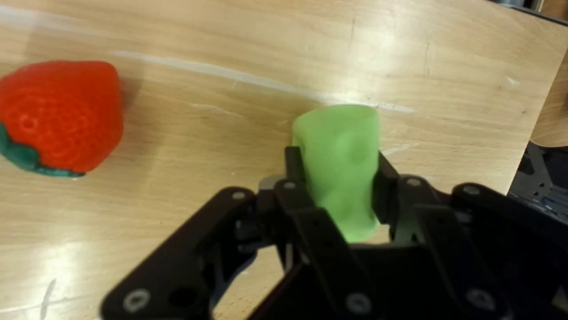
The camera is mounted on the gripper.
Along the viewing direction, how far away is the strawberry at column 67, row 111, in inches? Return JSON.
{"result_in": 4.6}
What's the camera depth reading for the pale green fruit at column 341, row 138, in inches? Return JSON.
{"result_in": 5.5}
From the viewpoint of this shot, is the point at column 353, row 171 under 8 in away? Return JSON.
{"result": true}
I need to know if the point at column 270, row 52 is closer than 4 in to the camera. Return JSON.
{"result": false}
By what amount is the point at column 403, row 79 deeper than the point at column 36, row 243, in inches? Return JSON.
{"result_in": 1.5}
camera distance: the point at column 255, row 102 less than the point at column 483, row 128? Return JSON.
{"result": true}
How far into the scene is the point at column 419, row 182, counting from the camera, in inches? Return JSON.
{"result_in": 5.0}
Estimate the true distance between the strawberry at column 67, row 111 and the pale green fruit at column 341, row 138. I need it in inches. Return JSON.
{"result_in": 4.1}
